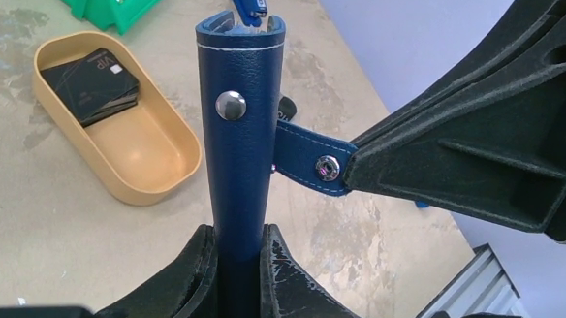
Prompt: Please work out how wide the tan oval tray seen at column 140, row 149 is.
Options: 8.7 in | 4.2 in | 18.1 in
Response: 4.2 in

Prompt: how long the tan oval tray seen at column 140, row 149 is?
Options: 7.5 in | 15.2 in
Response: 7.5 in

